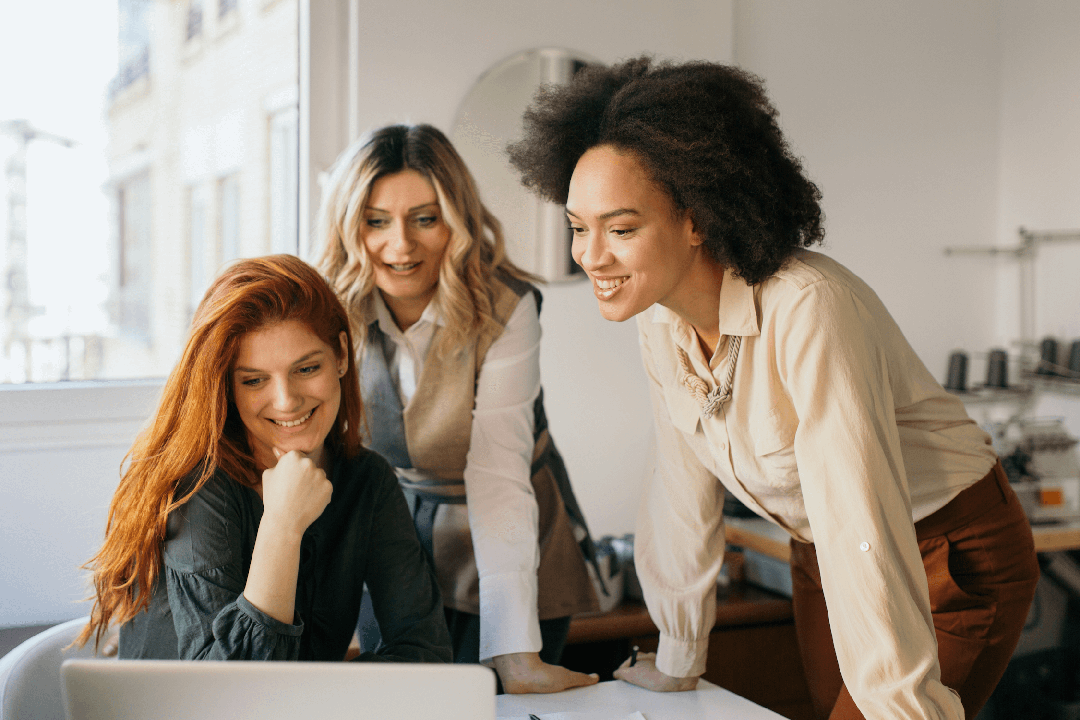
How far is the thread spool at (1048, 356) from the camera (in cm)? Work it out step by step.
Edge pixels: (1048, 337), (1046, 375)
True size ≈ 13.5 cm
Size in pixels = √((1048 − 1046)² + (375 − 337)²) = 38 px
Focal length ≈ 870 px
Depth = focal length × true size ÷ size in pixels = 870 × 13.5 ÷ 38 = 309.1 cm
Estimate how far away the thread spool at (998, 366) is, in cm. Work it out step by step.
Edge pixels: (999, 348), (996, 388)
True size ≈ 15.1 cm
Size in pixels = √((999 − 996)² + (388 − 348)²) = 40 px
Depth = focal length × true size ÷ size in pixels = 870 × 15.1 ÷ 40 = 328.4 cm
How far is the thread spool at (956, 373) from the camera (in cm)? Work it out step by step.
Edge pixels: (960, 350), (954, 389)
True size ≈ 14.7 cm
Size in pixels = √((960 − 954)² + (389 − 350)²) = 39 px
Depth = focal length × true size ÷ size in pixels = 870 × 14.7 ÷ 39 = 327.9 cm
